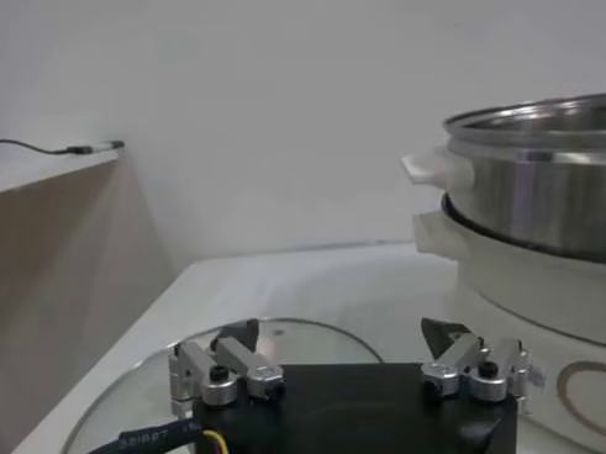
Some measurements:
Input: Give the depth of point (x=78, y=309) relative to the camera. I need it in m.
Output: 0.807
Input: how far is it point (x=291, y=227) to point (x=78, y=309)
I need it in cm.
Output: 46.3
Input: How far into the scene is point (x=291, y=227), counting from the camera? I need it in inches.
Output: 27.5
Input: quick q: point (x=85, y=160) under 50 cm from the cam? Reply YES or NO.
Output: NO
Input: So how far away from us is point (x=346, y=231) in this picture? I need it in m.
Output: 0.690
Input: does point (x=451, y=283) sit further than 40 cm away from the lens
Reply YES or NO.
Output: YES
